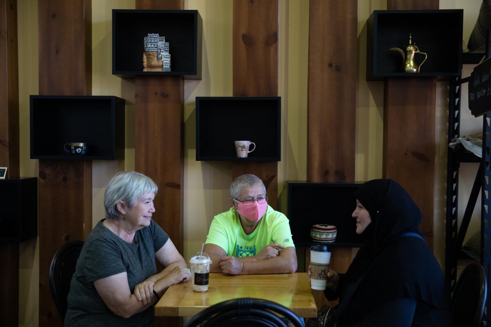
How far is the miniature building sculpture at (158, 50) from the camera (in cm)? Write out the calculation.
Endpoints: (156, 33), (156, 71)
Actual span ≈ 26.6 cm
Apparent span = 71 - 33 = 38 px
Focal length ≈ 450 px
Depth = focal length * actual span / apparent span = 450 * 26.6 / 38 = 315.0 cm
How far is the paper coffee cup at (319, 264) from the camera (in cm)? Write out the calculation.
Endpoints: (321, 244), (318, 290)
Actual span ≈ 20.9 cm
Apparent span = sqrt((321 - 318)^2 + (290 - 244)^2) = 46 px
Depth = focal length * actual span / apparent span = 450 * 20.9 / 46 = 204.5 cm
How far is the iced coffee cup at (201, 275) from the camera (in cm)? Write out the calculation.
Endpoints: (201, 252), (200, 292)
Actual span ≈ 17.5 cm
Apparent span = sqrt((201 - 200)^2 + (292 - 252)^2) = 40 px
Depth = focal length * actual span / apparent span = 450 * 17.5 / 40 = 196.9 cm
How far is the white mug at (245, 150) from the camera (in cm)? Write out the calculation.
Endpoints: (235, 147), (256, 147)
Actual span ≈ 14.3 cm
Apparent span = 256 - 235 = 21 px
Depth = focal length * actual span / apparent span = 450 * 14.3 / 21 = 306.4 cm
